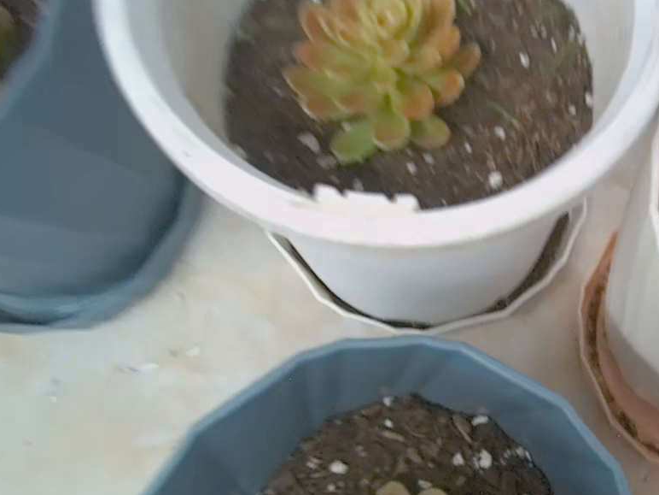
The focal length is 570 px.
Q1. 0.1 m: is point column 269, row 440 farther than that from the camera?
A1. Yes.

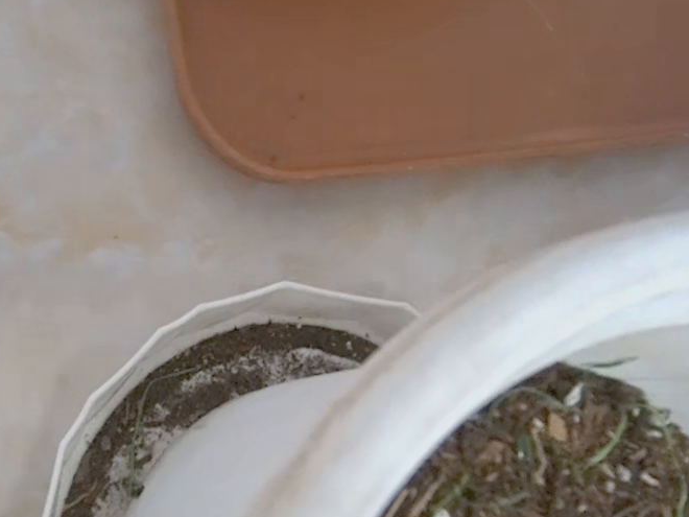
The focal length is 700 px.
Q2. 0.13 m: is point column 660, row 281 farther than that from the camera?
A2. No.

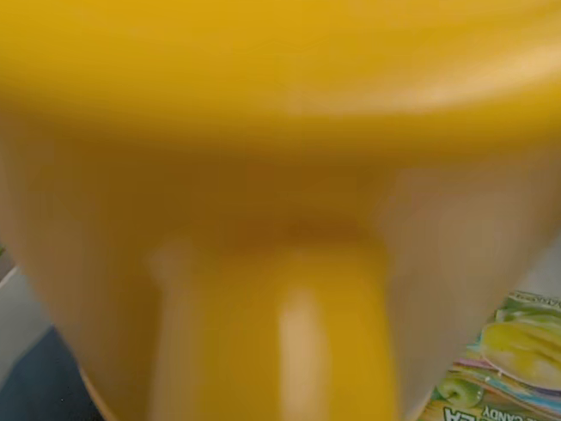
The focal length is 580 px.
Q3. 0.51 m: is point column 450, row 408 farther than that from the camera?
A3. No.

